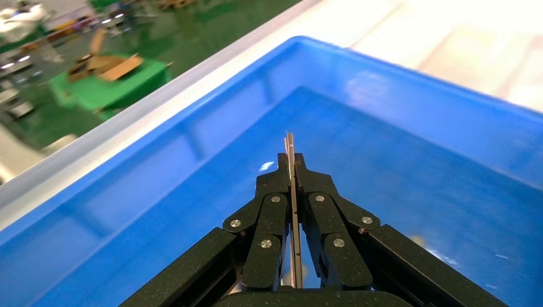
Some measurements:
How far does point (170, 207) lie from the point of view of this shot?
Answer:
about 31.7 cm
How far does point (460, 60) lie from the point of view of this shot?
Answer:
about 41.1 cm
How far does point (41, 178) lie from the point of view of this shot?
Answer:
about 36.1 cm
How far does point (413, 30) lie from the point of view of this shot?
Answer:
about 47.2 cm
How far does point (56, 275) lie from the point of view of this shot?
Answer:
about 27.1 cm
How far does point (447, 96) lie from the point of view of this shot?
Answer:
about 28.6 cm
